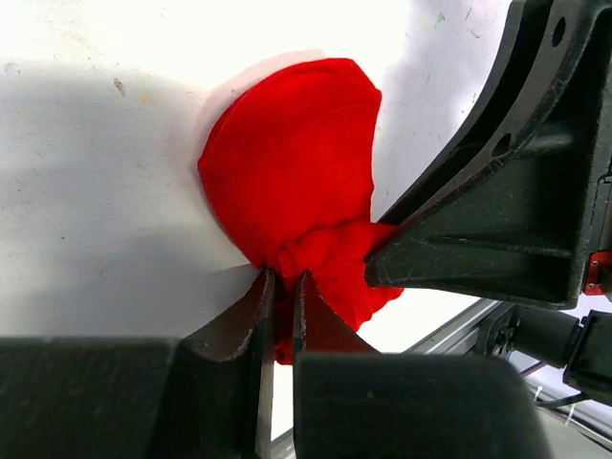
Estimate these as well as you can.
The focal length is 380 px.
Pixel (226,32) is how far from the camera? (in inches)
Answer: About 4.5 in.
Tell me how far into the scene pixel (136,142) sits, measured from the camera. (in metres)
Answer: About 0.105 m.
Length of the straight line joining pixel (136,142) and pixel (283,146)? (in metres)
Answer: About 0.052 m.
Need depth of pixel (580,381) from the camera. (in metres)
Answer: About 0.378 m.
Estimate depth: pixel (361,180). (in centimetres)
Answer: About 16.6 cm.
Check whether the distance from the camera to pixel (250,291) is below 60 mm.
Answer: No.
